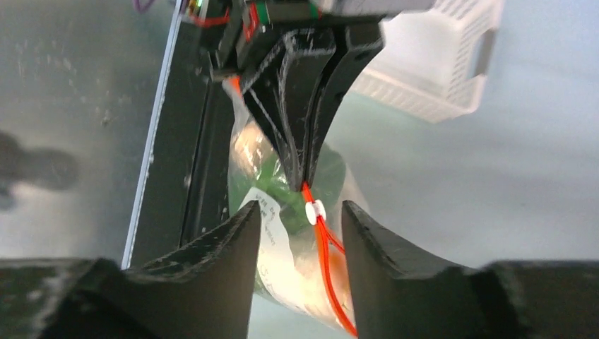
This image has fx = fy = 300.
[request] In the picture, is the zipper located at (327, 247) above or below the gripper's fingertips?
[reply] Below.
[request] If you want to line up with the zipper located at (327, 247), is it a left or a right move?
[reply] Right.
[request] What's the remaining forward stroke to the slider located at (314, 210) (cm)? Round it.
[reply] 2 cm.
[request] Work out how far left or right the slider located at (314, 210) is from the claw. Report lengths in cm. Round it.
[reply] 1 cm right.
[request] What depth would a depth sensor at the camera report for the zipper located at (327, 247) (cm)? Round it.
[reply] 19 cm.
